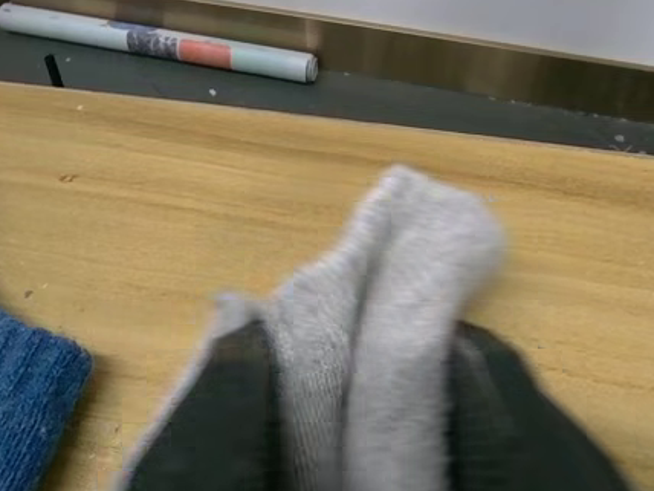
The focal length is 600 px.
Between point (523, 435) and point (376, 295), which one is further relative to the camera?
point (376, 295)

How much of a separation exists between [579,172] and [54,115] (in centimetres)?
13.4

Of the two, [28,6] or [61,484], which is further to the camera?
[28,6]

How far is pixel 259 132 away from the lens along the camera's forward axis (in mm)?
153

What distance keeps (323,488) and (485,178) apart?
0.087 m

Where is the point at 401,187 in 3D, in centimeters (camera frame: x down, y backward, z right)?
(-1.1, -11.2, 1.3)

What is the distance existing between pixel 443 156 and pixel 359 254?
5.7 centimetres

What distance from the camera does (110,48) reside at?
3.239 feet

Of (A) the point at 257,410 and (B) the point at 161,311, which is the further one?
(B) the point at 161,311

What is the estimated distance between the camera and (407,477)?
0.262 feet

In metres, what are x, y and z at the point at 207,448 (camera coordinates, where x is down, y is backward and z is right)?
(0.023, -0.066, -0.014)

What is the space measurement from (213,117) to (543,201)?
8.4cm

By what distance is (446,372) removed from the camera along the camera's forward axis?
0.086 meters

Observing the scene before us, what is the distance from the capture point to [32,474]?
96 millimetres

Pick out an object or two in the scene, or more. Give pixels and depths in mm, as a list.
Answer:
- soft light grey knit sock (379,366): 89 mm

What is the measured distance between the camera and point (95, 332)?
0.120m

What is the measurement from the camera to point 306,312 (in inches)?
3.69

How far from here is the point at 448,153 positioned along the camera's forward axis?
14.8 cm
